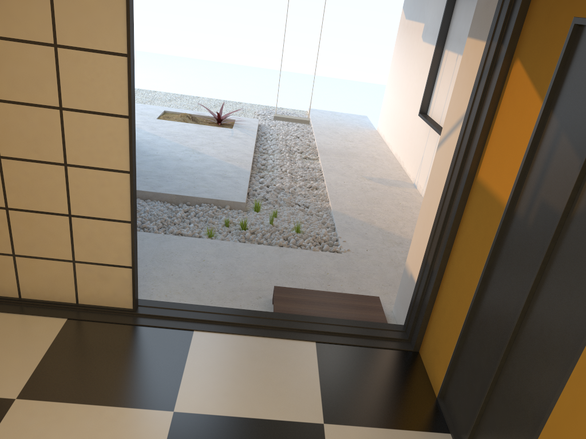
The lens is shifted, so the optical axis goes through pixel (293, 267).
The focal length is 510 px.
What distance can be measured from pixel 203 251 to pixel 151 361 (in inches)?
57.5

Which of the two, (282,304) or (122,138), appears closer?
(122,138)

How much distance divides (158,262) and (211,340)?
113cm

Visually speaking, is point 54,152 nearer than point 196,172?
Yes

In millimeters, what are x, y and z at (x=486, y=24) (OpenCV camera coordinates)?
(914, -1147, 2384)

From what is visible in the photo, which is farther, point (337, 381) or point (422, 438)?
point (337, 381)

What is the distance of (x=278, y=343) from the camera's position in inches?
107

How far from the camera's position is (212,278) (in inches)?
137

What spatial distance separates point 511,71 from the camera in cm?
209

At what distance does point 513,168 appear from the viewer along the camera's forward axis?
1.99 m

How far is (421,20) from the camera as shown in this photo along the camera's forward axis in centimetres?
635

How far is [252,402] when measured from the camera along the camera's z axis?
231 centimetres

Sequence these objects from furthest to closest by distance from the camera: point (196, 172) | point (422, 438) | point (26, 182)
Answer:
point (196, 172) → point (26, 182) → point (422, 438)

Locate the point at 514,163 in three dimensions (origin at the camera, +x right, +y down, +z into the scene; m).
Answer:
(0.87, -0.41, 1.98)

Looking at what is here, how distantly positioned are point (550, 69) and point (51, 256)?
7.87 feet

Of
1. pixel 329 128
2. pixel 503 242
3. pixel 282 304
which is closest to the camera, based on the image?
pixel 503 242

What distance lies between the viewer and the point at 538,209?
1819mm

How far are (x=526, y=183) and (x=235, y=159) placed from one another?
13.6 ft

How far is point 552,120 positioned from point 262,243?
2609 mm

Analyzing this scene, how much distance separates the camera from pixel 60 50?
2.13 m

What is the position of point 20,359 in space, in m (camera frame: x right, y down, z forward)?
(-1.27, 0.43, 2.35)

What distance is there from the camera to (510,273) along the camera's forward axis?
77.3 inches

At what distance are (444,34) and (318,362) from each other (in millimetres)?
4219
